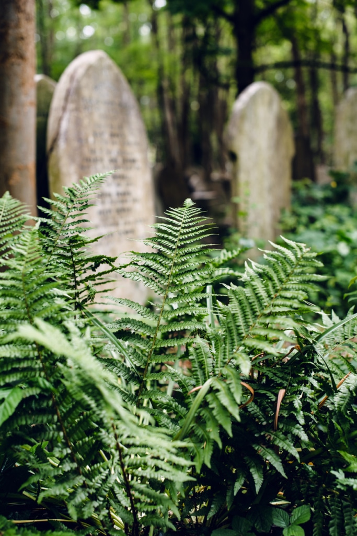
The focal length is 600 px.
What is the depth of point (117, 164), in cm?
281.5
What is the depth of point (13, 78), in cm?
228.6
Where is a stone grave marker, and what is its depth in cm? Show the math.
Location: (103, 147)
Edges: (81, 54), (139, 301)
Apparent size = sqrt((139 - 81)^2 + (301 - 54)^2) = 254 px
Physical size ≈ 115.8 cm
Distance = focal length * physical size / apparent size = 600 * 115.8 / 254 = 273.5 cm
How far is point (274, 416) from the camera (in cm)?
157.1
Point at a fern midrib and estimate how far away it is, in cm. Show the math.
Location: (161, 308)
Edges: (139, 402), (187, 206)
Apparent size = sqrt((187 - 139)^2 + (402 - 206)^2) = 202 px
Physical size ≈ 53.9 cm
Distance = focal length * physical size / apparent size = 600 * 53.9 / 202 = 160.1 cm
